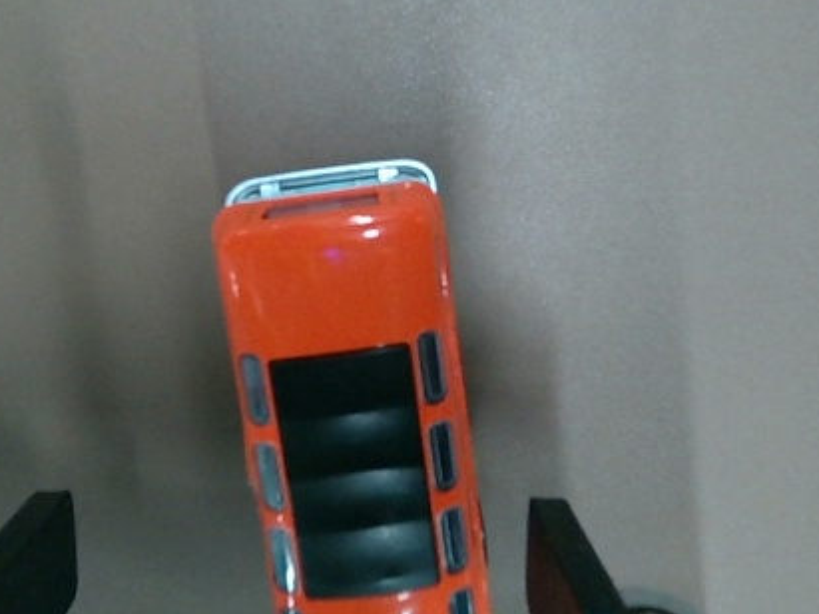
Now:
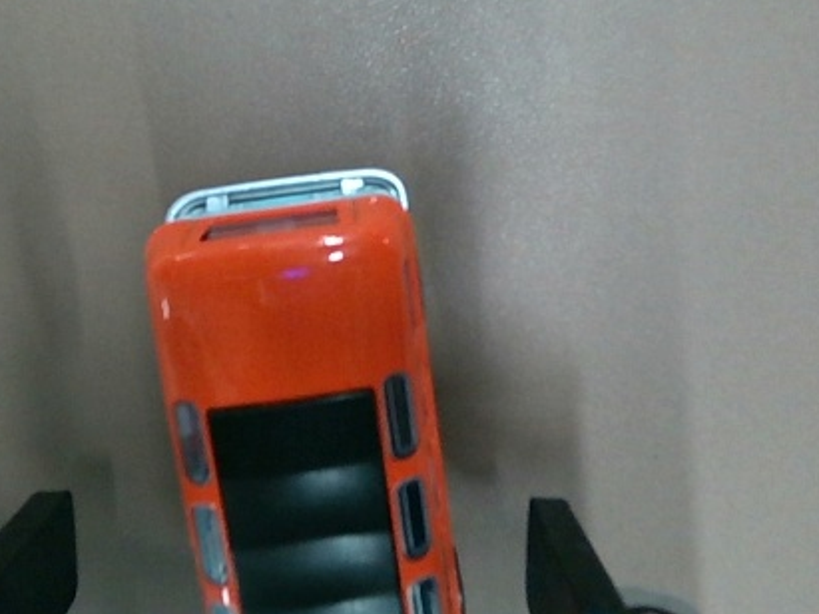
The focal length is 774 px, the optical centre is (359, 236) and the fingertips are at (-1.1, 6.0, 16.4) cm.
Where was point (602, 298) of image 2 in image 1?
[610, 275]
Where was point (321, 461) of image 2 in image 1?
[364, 405]
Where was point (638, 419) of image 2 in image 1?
[643, 384]
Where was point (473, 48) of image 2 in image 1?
[494, 53]
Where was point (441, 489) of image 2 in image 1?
[466, 432]
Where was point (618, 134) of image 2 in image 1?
[625, 129]
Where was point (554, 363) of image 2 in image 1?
[567, 333]
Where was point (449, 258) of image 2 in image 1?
[472, 238]
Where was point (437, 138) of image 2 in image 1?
[462, 132]
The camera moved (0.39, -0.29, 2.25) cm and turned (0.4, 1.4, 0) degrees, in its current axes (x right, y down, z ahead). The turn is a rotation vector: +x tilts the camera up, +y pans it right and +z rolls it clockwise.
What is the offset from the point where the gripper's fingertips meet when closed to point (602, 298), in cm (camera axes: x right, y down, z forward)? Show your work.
Match in image 1: (610, 275)
Lens distortion: small
Without the rotation = (610, 275) rotated by (-0.4, -1.4, 0) degrees = (589, 280)
Disparity in y = 280 - 298 = -18 px
Pixels from centre = 280 - 236 = 44 px
Depth = (focal length * move down - pixels from centre * move ahead) / disparity = (774 * (-0.29) - 44 * 2.25) / (-18) = (-224.46 - 99) / (-18) = -323.46 / (-18) = 18.0 cm
Right of the camera = (x - centre x) * depth / focal length = (602 - 359) * 18.0 / 774 = 5.7 cm
Down from the camera = (y - centre y) * depth / focal length = (298 - 236) * 18.0 / 774 = 1.4 cm
From the fingertips = (right, down, depth) - fingertips = (5.7, 1.4, 18.0) - (-1.1, 6.0, 16.4) = (6.8, -4.6, 1.6) cm
Between the fingers? no
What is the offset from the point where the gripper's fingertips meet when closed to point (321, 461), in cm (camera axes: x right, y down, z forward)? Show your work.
Match in image 1: (364, 405)
Lens distortion: small
Without the rotation = (364, 405) rotated by (-0.4, -1.4, 0) degrees = (345, 411)
Disparity in y = 411 - 461 = -50 px
Pixels from centre = 411 - 236 = 175 px
Depth = (focal length * move down - pixels from centre * move ahead) / disparity = (774 * (-0.29) - 175 * 2.25) / (-50) = (-224.46 - 393.75) / (-50) = -618.21 / (-50) = 12.4 cm
Right of the camera = (x - centre x) * depth / focal length = (321 - 359) * 12.4 / 774 = -0.6 cm
Down from the camera = (y - centre y) * depth / focal length = (461 - 236) * 12.4 / 774 = 3.6 cm
From the fingertips = (right, down, depth) - fingertips = (-0.6, 3.6, 12.4) - (-1.1, 6.0, 16.4) = (0.5, -2.4, -4.0) cm
Between the fingers? no
